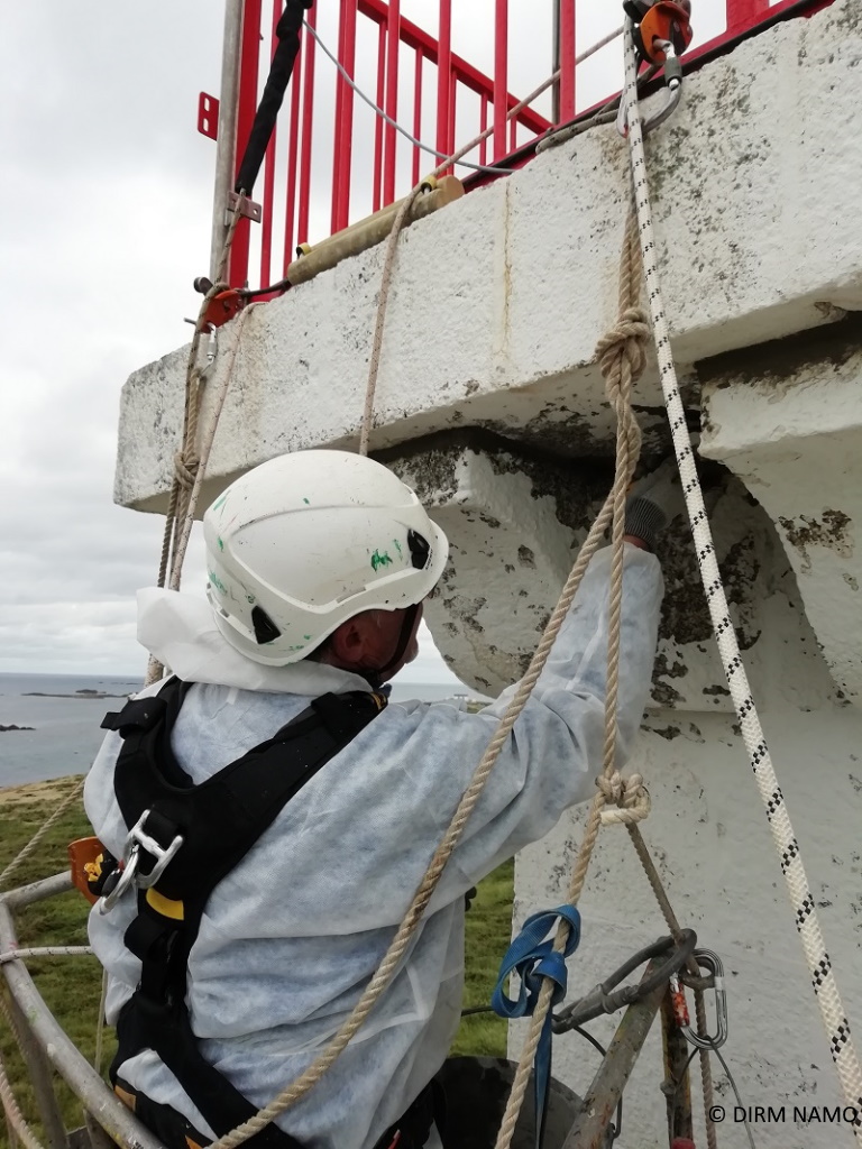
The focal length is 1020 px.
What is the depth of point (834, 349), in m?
1.127
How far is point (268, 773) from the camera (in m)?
1.011
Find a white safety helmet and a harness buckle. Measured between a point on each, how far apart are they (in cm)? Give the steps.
White safety helmet: at (314, 552), depth ≈ 110.4 cm
Harness buckle: at (135, 861), depth ≈ 101.7 cm
Offset across the image ≈ 35.4 cm
Depth offset = 110.4 − 101.7 = 8.7 cm
Distance = √(offset across the image² + depth offset²) = √(35.4² + 8.7²) = 36.5 cm
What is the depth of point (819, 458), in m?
1.170
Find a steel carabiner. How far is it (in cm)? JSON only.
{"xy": [720, 1003], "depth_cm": 117.9}
